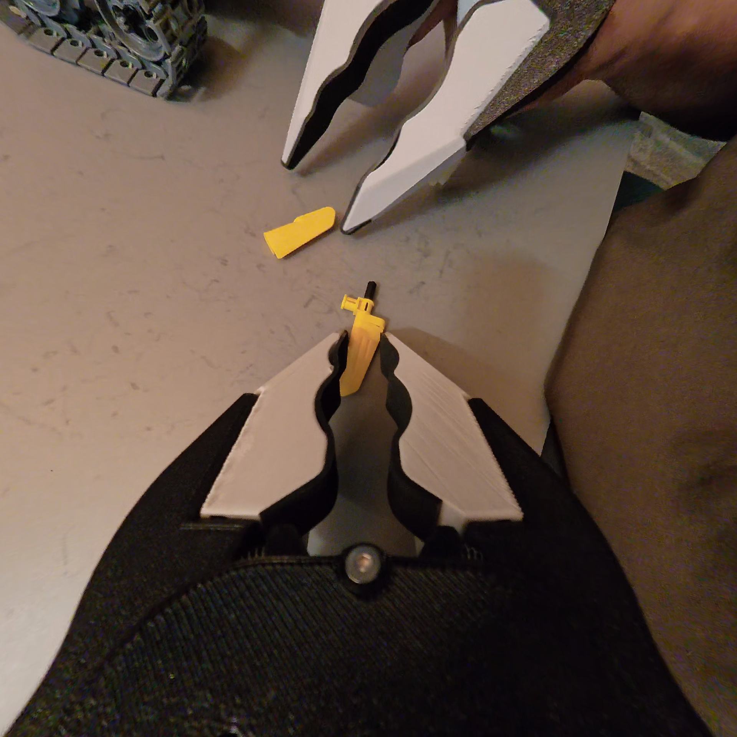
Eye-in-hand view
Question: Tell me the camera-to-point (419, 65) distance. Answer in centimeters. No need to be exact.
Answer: around 21 centimetres

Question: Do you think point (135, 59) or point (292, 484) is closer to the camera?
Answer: point (292, 484)

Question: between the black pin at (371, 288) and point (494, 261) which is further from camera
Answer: point (494, 261)

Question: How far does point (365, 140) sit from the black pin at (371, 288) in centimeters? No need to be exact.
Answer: around 10 centimetres

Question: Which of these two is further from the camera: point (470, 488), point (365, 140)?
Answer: point (365, 140)

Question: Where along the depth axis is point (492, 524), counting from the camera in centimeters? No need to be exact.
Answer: around 6 centimetres

